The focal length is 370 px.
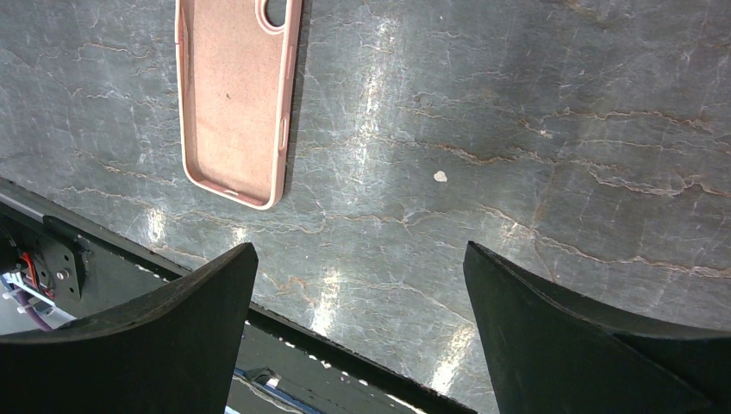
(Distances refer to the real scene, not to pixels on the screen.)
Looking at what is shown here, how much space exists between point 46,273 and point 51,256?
0.107 feet

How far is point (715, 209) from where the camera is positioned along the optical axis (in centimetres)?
16.4

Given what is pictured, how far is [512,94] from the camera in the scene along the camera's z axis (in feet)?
0.579

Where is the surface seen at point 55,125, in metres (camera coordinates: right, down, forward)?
(-0.257, -0.068, 0.306)

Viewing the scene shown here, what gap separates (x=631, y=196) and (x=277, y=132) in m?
0.187

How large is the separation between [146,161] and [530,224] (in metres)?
0.272

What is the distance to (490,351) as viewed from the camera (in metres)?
0.120

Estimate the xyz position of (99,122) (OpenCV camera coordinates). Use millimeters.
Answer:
(-206, -66, 286)

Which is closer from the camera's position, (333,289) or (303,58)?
(303,58)

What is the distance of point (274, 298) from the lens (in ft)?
0.939

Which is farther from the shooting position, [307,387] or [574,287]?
[307,387]

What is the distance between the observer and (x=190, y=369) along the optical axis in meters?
0.093

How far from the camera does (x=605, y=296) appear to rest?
0.639 ft

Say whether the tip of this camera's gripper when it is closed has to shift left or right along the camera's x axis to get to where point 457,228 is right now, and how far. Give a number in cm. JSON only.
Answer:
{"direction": "right", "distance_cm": 5.5}

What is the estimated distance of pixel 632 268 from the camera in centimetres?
18.5

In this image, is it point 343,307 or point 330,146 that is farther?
point 343,307

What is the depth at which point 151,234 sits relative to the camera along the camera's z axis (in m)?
0.312

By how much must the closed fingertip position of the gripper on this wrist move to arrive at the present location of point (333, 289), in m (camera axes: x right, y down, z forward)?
(-0.020, 0.040, 0.112)

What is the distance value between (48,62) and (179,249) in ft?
0.565

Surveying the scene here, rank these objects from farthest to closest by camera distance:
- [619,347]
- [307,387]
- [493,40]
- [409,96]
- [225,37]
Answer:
[307,387] → [225,37] → [409,96] → [493,40] → [619,347]

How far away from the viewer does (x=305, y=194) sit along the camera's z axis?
0.789ft

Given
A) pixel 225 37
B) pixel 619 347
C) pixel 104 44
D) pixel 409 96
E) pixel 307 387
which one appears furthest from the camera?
pixel 307 387

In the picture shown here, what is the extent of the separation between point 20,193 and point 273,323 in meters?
0.295

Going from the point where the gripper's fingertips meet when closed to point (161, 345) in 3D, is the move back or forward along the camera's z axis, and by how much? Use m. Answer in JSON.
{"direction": "back", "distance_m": 0.070}

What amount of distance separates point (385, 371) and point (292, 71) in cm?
21.6

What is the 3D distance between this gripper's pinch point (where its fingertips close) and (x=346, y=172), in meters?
0.084

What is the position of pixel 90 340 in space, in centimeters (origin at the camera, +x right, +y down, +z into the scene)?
(-4.4, 2.1, 5.9)
